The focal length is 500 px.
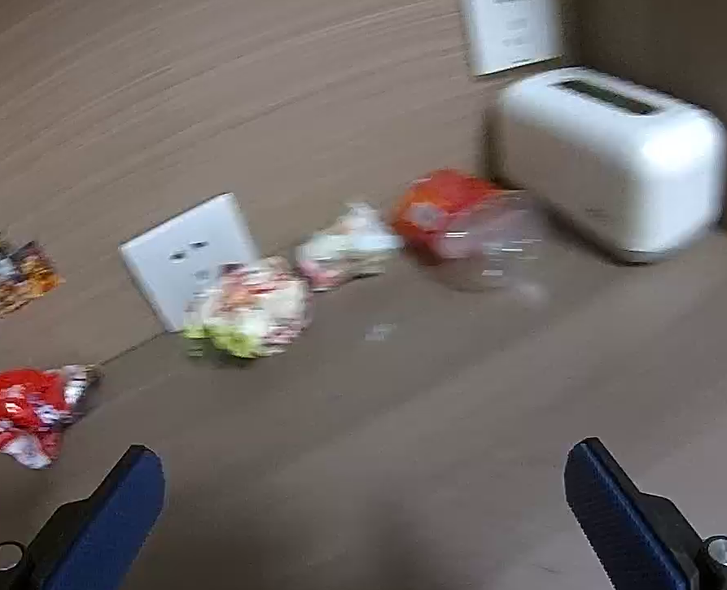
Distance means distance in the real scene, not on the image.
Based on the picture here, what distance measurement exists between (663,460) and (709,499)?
3.4cm

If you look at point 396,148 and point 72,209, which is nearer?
point 72,209

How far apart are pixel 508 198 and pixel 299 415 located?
0.20 metres

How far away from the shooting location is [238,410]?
30.3 cm

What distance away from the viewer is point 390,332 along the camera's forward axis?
32.3 centimetres

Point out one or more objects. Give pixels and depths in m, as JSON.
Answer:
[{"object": "crumpled red wrapper", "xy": [24, 409], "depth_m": 0.278}, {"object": "white toaster", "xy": [610, 169], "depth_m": 0.288}, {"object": "smaller white wrapper", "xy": [345, 251], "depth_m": 0.346}]

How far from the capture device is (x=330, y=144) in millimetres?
354

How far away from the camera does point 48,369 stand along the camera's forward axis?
349mm

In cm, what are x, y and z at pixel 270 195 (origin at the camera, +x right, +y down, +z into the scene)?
(-6.8, -7.3, 35.7)

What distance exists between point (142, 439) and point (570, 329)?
28.5cm

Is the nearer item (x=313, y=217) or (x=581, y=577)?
(x=581, y=577)

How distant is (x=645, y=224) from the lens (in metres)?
0.29

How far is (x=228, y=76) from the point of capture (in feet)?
0.98

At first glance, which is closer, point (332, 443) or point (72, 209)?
point (332, 443)

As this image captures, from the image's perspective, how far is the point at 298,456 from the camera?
26.7cm

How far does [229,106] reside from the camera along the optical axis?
310 millimetres

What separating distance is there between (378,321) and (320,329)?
0.133 feet

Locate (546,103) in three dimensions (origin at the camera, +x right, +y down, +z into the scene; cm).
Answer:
(13.4, -14.2, 33.2)
